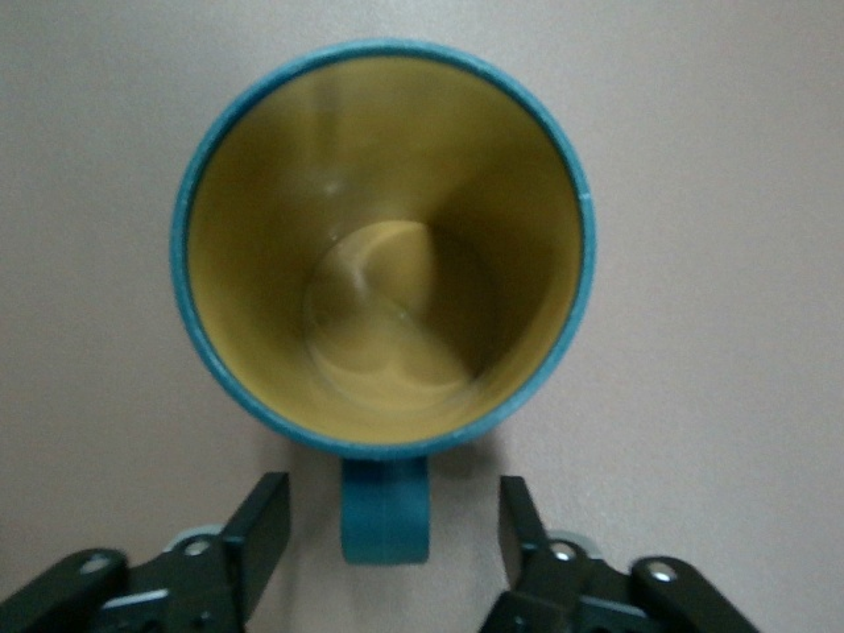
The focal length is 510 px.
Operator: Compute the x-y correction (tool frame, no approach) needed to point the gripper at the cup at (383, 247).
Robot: Left: 0.6 cm, up: 8.8 cm
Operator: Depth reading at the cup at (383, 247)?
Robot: 19.4 cm
